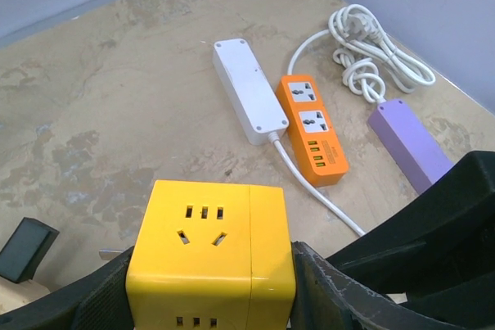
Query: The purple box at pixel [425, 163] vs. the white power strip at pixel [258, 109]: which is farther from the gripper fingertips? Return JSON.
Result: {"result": "purple box"}
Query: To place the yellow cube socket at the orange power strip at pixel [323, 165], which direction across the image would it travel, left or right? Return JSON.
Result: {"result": "right"}
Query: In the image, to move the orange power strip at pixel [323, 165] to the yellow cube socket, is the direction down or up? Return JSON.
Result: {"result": "down"}
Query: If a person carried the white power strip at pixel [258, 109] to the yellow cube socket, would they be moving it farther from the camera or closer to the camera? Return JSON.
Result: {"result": "closer"}
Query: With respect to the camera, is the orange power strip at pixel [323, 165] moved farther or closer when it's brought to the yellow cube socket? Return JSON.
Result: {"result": "closer"}
